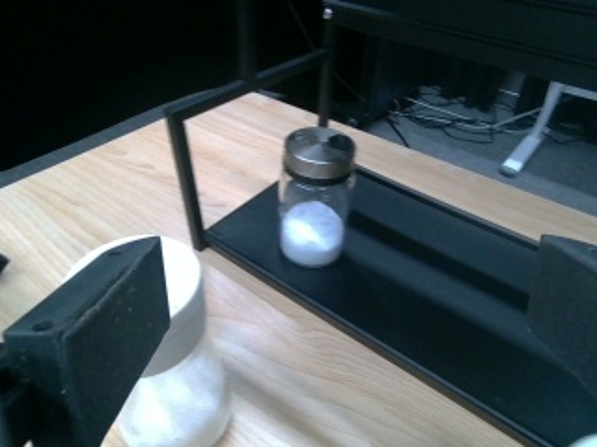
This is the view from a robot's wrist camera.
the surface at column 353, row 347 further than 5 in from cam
Yep
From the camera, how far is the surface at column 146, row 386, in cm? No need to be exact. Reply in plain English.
Measured from the camera, the surface at column 146, row 386 is 18 cm away.
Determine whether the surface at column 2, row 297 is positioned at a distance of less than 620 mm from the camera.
Yep
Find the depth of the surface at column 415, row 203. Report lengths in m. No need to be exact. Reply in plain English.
The range from the camera to the surface at column 415, row 203 is 0.41 m.
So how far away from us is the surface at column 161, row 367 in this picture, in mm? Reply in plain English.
The surface at column 161, row 367 appears at a camera distance of 166 mm.
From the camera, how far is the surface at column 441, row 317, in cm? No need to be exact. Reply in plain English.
From the lens, the surface at column 441, row 317 is about 30 cm away.
